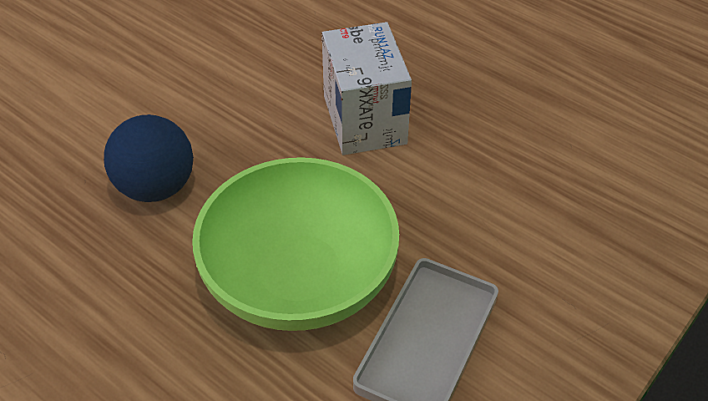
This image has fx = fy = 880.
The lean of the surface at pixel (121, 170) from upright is 27°.
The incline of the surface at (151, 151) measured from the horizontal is 37°.
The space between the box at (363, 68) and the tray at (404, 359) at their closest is 12.3 cm.
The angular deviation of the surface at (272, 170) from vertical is 5°.
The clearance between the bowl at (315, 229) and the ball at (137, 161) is 3.7 cm.
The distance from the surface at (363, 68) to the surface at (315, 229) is 13.1 cm.
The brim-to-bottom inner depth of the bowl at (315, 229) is 4.1 cm.
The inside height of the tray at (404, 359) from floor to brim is 0.8 cm.
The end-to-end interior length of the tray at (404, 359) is 11.1 cm.
